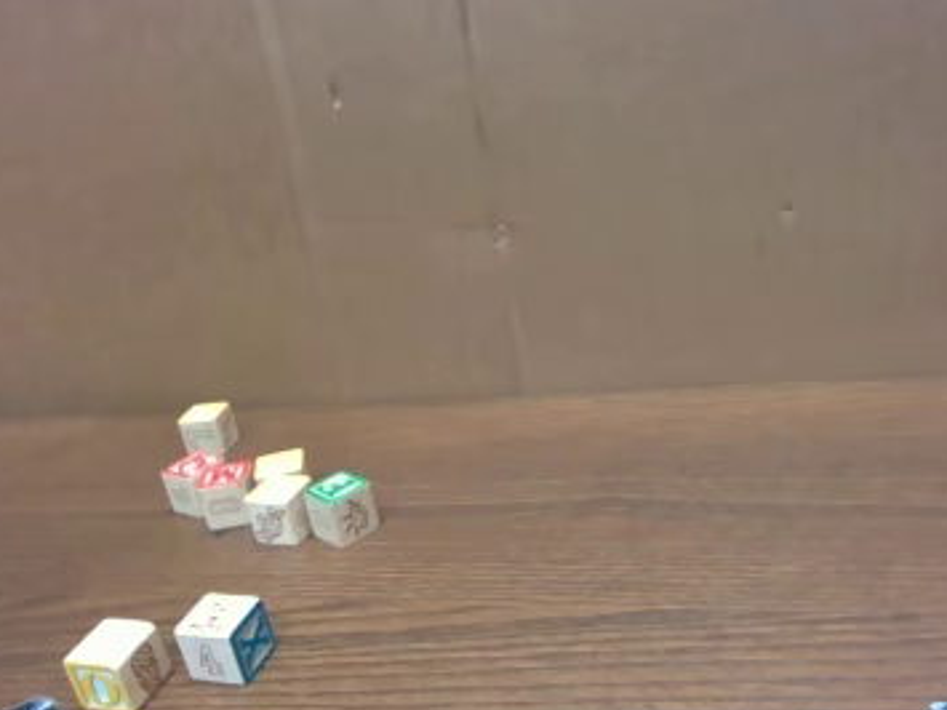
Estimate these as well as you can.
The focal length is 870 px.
Operator: Judging by the image, how wide do you think the block at (116, 663) is?
Robot: 4.8 centimetres
Operator: How much jaw opening does the cube at (342, 497) require?
Robot: 3.8 centimetres
Operator: From the camera, how far is the block at (116, 663)?
Robot: 38.5 centimetres
Operator: Determine the distance from the block at (116, 663) to the cube at (342, 497).
Robot: 15.0 centimetres
